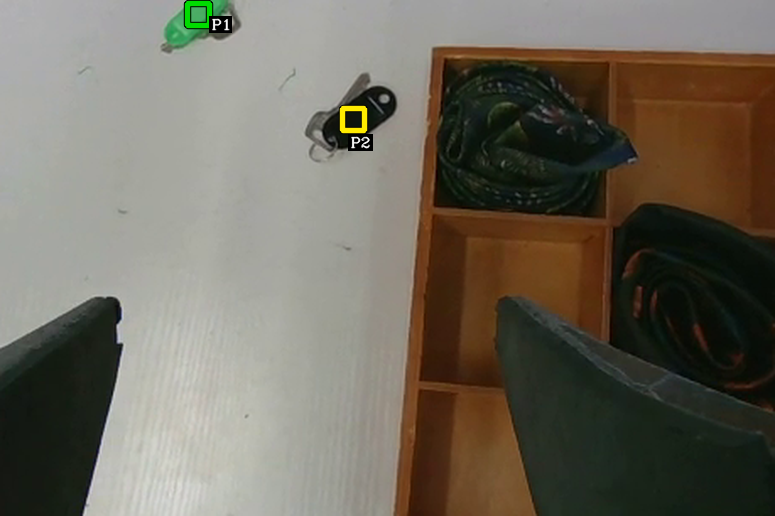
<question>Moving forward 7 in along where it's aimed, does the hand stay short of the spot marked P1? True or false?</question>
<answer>True.</answer>
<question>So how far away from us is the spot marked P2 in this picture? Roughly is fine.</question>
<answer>The spot marked P2 lies at roughly 15 in from the camera.</answer>
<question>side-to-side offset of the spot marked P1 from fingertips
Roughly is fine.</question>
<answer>Measured sideways from the fingers, the position of the spot marked P1 is 3 in to the left.</answer>
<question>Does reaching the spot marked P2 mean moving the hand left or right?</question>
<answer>To grasp the spot marked P2, the jaws have to slide right.</answer>
